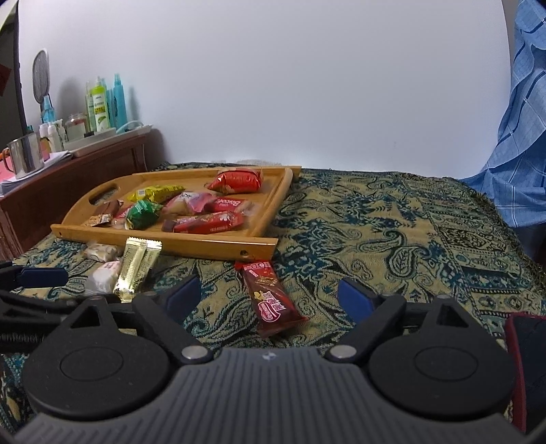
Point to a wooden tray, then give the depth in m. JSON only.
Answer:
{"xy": [191, 244], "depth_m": 0.242}

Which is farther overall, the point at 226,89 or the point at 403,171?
the point at 226,89

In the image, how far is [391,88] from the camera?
48.2 cm

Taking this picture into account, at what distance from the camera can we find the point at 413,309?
0.252 ft

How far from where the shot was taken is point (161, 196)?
37.0cm

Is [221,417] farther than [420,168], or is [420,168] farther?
[420,168]

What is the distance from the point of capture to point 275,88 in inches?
22.30

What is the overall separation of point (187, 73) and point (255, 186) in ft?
1.572

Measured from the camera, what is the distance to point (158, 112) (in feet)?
2.255

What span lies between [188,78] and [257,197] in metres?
0.484

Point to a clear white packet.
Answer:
(101, 277)

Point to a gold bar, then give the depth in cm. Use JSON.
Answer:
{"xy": [135, 270], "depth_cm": 21.2}

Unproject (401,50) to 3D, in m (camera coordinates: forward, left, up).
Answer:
(0.430, -0.299, 0.382)

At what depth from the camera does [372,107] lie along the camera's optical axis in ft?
1.699

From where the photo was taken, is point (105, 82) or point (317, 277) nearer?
point (317, 277)

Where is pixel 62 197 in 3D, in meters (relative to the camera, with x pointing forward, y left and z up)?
(0.424, 0.461, 0.045)

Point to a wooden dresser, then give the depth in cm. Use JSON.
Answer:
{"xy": [68, 184], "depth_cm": 43.6}

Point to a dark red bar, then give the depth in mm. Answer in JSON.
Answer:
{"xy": [273, 301], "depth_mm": 180}

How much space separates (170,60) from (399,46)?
616 millimetres

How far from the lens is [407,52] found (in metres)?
0.428

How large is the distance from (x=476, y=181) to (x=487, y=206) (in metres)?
0.143

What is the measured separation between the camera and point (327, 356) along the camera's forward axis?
0.057m

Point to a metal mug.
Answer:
(26, 155)
